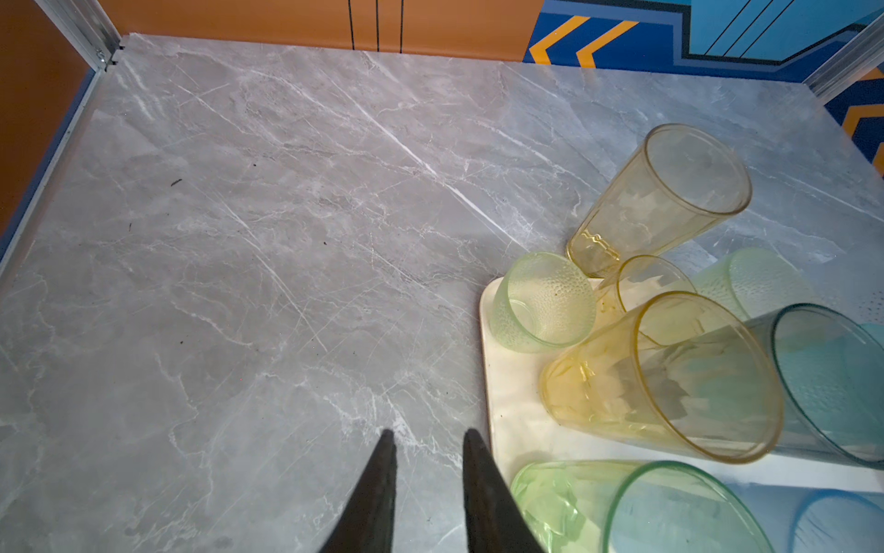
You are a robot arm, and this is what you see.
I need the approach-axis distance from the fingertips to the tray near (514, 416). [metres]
0.131m

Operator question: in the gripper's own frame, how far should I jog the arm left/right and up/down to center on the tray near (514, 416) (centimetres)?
Right 7.7cm / down 14.5cm

